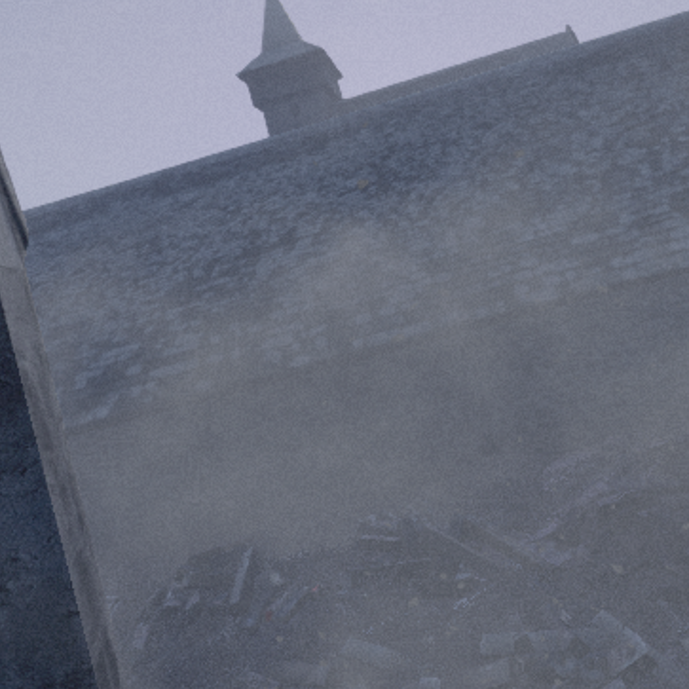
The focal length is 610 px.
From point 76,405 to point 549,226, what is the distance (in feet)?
34.2

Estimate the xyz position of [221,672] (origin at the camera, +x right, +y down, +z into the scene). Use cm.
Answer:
(-133, 370, 811)

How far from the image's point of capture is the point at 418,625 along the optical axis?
745 cm

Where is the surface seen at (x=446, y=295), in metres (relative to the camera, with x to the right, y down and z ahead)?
(2.07, -1.02, 11.89)

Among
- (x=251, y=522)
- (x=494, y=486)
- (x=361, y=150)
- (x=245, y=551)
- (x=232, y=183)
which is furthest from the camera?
(x=232, y=183)

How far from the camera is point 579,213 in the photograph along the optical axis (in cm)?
1186

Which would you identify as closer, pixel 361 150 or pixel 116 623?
pixel 116 623

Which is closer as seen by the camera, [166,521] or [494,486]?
[494,486]

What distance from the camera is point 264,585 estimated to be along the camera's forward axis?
33.0ft

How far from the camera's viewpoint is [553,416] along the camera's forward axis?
448 inches

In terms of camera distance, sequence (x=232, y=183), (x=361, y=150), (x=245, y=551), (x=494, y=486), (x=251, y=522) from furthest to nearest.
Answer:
(x=232, y=183) → (x=361, y=150) → (x=251, y=522) → (x=245, y=551) → (x=494, y=486)

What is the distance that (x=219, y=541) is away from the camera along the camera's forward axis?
43.2 feet

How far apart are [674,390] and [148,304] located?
1167 centimetres

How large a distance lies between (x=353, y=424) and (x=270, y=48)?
24.2m

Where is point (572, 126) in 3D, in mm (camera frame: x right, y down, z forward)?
(5572, -5334, 13598)

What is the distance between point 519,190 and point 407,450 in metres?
6.09

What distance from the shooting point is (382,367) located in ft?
39.3

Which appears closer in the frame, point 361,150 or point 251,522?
point 251,522

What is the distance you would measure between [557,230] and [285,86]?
21.0m

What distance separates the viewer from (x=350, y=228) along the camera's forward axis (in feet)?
46.7

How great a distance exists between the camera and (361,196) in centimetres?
1493

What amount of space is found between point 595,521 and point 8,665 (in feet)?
23.5

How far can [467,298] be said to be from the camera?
38.2ft
